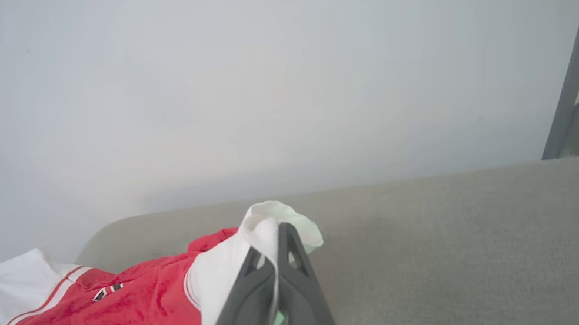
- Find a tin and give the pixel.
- not in the image
- Camera distance of the surface at column 67, row 124? Round it. Spell it out.
- twenty-three inches
- depth of the surface at column 306, row 60
Round it. Spell it out.
- seventeen inches
- Camera-to-grey post range? Round it. Spell it out.
- eighteen inches
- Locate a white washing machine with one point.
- no white washing machine in this image
